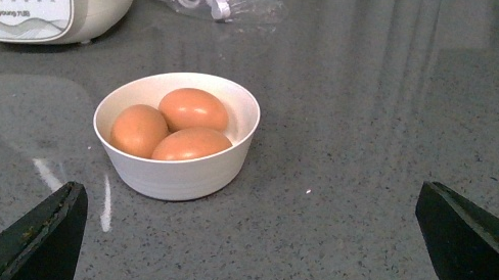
[request] How far forward of the tool tip is the white bowl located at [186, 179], along the tool axis? In cm, please. Reply in plain English.
[reply] About 12.2 cm.
[request] In this wrist-cam shot, is the egg located at [186, 107] on the left or the right side of the fingers? Reply in plain English.
[reply] left
[request] My fingers vs the white bowl: how far apart, left to right? In cm, please. Reply in plain English.
[reply] Approximately 2.4 cm to the left.
[request] How far ahead of your fingertips is the egg located at [186, 107], counting only the way the gripper faces? In cm, please. Reply in plain English.
[reply] 19.2 cm in the pointing direction.
